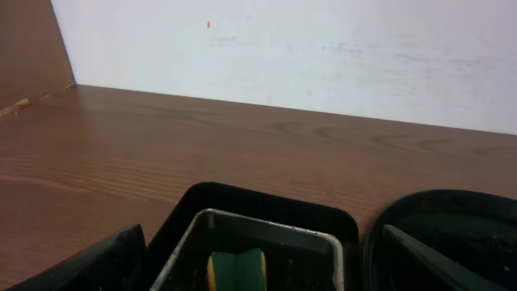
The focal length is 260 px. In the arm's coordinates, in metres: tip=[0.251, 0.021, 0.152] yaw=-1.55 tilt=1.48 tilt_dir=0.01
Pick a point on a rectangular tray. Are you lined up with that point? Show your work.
Rectangular tray: at (302, 250)
Where the gripper would land if lowered straight down: below the image
Gap right in the image ≈ 0.059 m
Gap up in the image ≈ 0.120 m
Image right, in the arm's axes = (cos(yaw), sin(yaw)) = (cos(-1.55), sin(-1.55)) = (0.021, -1.000)
Image up, in the arm's axes = (-sin(yaw), cos(yaw)) = (1.000, 0.021)
Move = gap right × image right + gap up × image up = 0.059 × (0.021, -1.000) + 0.120 × (1.000, 0.021) = (0.121, -0.056) m
Target = tip + move = (0.251, 0.021) + (0.121, -0.056) = (0.372, -0.035) m
Distance to move = √(0.121² + (-0.056)²) = 0.133 m
Lined up (within 0.02 m)? 0.133 ≥ 0.02, so no
